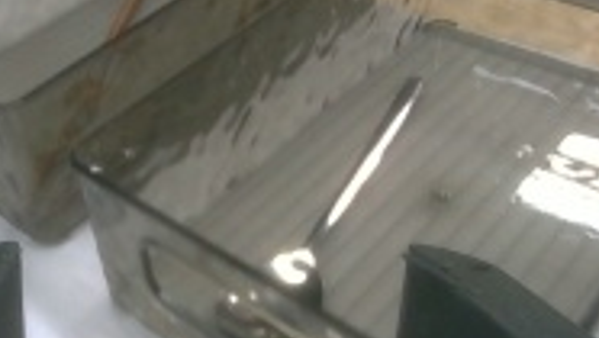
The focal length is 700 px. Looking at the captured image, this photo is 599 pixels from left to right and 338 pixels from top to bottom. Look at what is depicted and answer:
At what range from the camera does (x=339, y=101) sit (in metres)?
0.370

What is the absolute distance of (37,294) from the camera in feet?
0.891

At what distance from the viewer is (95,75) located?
10.53 inches

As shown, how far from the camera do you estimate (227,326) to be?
229 mm

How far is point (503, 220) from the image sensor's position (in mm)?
312

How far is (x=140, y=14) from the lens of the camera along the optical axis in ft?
1.432

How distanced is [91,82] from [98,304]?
3.48 inches

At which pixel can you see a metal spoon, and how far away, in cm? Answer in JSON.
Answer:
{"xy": [310, 252], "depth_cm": 29.1}

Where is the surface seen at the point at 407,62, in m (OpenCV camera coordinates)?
(0.053, -0.055, 0.396)

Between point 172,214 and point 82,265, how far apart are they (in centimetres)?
4.5

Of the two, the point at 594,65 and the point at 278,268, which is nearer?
the point at 278,268

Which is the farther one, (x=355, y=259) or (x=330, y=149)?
(x=330, y=149)

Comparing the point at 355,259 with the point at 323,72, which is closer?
the point at 355,259

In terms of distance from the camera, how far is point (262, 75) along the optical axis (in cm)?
30.2

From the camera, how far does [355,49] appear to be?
0.366 metres

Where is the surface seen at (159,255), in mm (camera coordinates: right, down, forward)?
(-45, 28, 220)

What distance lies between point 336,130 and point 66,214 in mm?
137

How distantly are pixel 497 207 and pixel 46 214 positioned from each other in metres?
0.190
